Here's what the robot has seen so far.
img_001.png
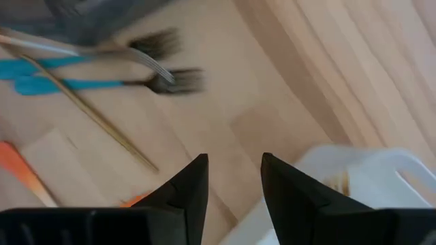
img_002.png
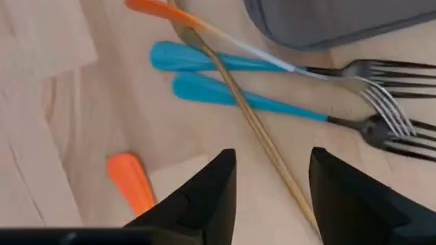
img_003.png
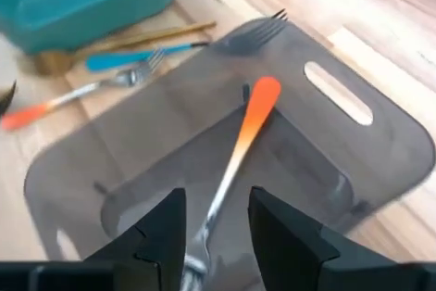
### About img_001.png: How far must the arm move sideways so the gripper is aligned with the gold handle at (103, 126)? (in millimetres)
117 millimeters to the left.

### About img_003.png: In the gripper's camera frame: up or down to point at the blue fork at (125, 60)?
Up.

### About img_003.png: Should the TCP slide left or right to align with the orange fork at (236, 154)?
Right.

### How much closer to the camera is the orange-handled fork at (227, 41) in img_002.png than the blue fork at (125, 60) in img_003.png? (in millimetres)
108 millimeters.

